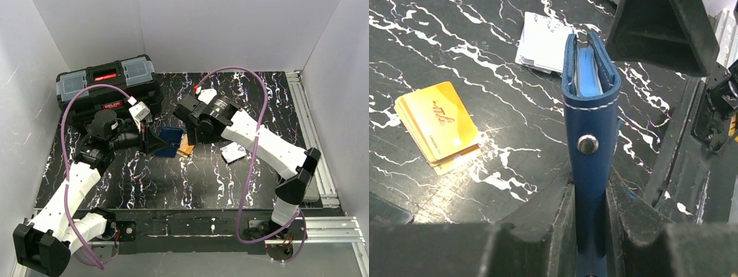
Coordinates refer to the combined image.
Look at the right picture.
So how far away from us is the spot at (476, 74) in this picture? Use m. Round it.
0.42 m
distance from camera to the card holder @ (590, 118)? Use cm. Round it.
9 cm
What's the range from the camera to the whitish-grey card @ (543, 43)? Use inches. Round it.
18 in
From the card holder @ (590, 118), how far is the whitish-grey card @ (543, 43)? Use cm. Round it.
39 cm
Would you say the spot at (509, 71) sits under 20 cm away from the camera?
no
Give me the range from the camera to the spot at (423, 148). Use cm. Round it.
36 cm
